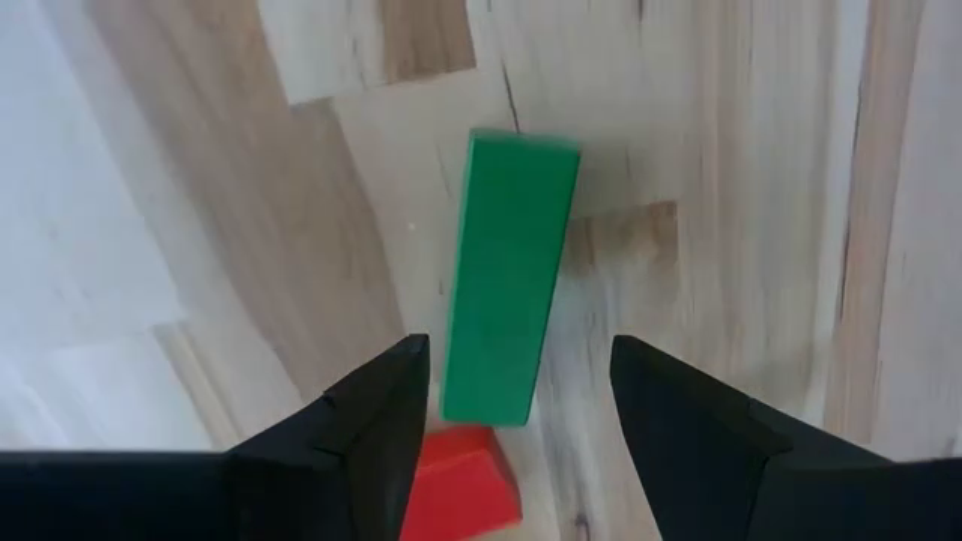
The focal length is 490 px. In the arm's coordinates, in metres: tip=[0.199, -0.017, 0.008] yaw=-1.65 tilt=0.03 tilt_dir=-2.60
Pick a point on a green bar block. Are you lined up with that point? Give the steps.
Green bar block: pixel (522, 166)
Going straight down, the gripper lands at: (524, 332)
Error right in the picture: about -0.002 m
Error up in the picture: about 0.041 m
Picture right, in the arm's axes = (cos(yaw), sin(yaw)) = (cos(-1.65), sin(-1.65)) = (-0.079, -0.997)
Picture up, in the arm's axes = (-sin(yaw), cos(yaw)) = (0.997, -0.079)
Move = error right * picture right + error up * picture up = -0.002 * (-0.079, -0.997) + 0.041 * (0.997, -0.079) = (0.041, -0.001) m
Target = tip + move = (0.199, -0.017) + (0.041, -0.001) = (0.240, -0.018) m
Length of the move = sqrt(0.041^2 + (-0.001)^2) = 0.041 m
Lined up (within 0.02 m)? 0.041 >= 0.02, so no
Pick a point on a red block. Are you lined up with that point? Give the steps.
Red block: pixel (466, 502)
Going straight down, the gripper lands at: (524, 332)
Error right in the picture: about -0.016 m
Error up in the picture: about -0.057 m
Picture right, in the arm's axes = (cos(yaw), sin(yaw)) = (cos(-1.65), sin(-1.65)) = (-0.079, -0.997)
Picture up, in the arm's axes = (-sin(yaw), cos(yaw)) = (0.997, -0.079)
Move = error right * picture right + error up * picture up = -0.016 * (-0.079, -0.997) + (-0.057) * (0.997, -0.079) = (-0.056, 0.020) m
Target = tip + move = (0.199, -0.017) + (-0.056, 0.020) = (0.143, 0.003) m
Length of the move = sqrt((-0.056)^2 + 0.020^2) = 0.059 m
Lined up (within 0.02 m)? 0.059 >= 0.02, so no
